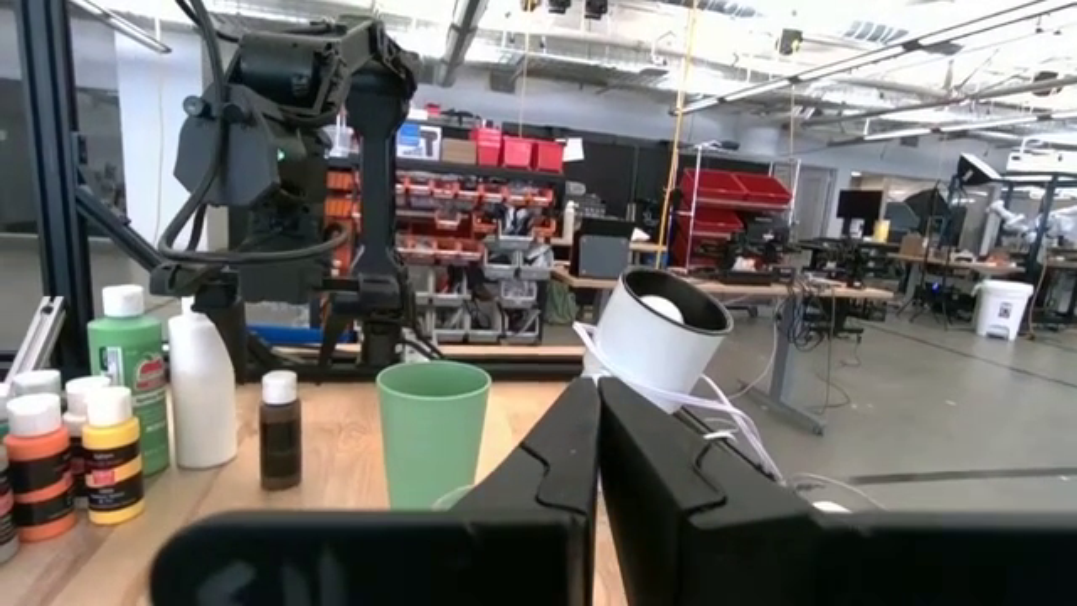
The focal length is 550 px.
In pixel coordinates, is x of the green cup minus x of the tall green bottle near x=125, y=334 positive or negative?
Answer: positive
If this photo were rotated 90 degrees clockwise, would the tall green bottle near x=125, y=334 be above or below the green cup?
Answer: above
